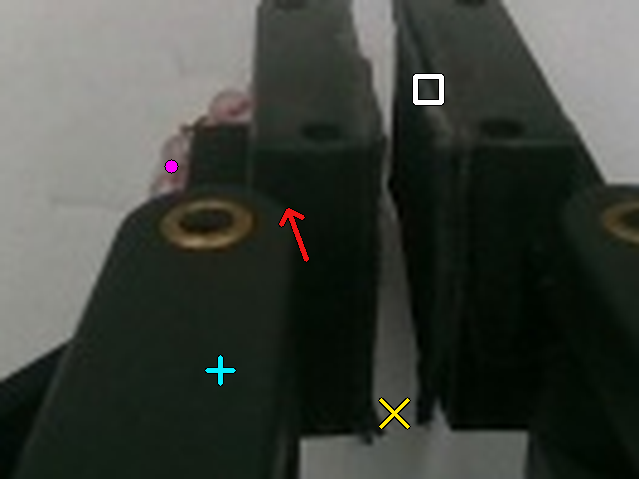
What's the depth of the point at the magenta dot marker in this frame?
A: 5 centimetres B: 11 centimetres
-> B
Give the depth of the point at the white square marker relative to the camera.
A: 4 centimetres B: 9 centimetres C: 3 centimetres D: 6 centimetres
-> B
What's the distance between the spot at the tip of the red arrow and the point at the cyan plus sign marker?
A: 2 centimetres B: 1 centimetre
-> A
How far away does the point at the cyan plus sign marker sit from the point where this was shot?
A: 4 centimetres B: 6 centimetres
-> B
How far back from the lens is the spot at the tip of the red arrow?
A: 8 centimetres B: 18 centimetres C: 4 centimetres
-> A
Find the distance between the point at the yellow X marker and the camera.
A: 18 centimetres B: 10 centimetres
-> B
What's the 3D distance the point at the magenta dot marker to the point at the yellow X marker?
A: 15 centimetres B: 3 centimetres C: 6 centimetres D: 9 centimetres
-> B
